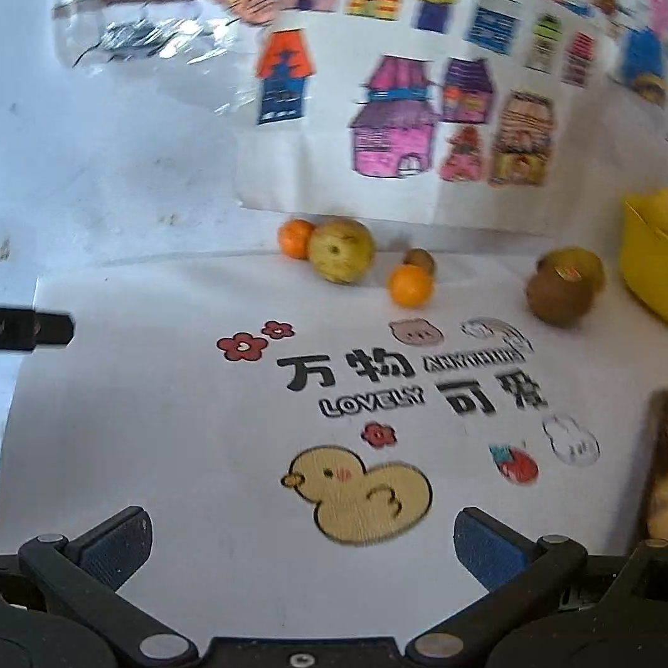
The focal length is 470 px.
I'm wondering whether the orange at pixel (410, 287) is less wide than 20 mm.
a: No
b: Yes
a
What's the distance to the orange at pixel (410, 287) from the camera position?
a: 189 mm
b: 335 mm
b
